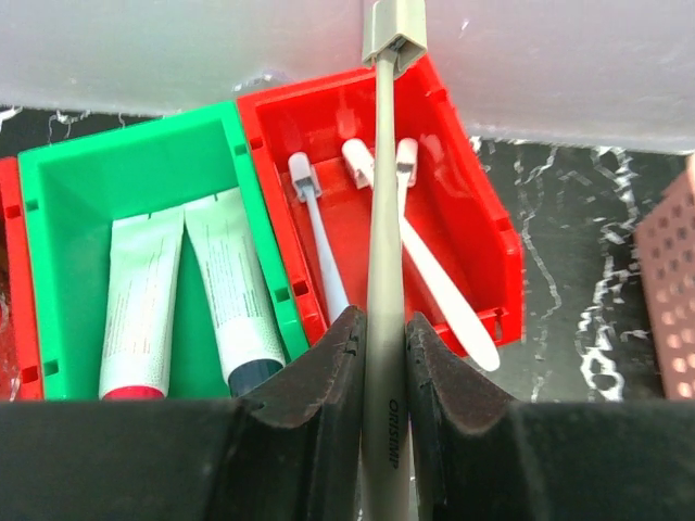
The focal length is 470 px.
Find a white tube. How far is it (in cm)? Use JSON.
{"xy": [146, 239], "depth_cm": 30.5}
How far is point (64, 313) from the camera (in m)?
0.23
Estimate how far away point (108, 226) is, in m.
0.31
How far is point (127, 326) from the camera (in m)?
0.25
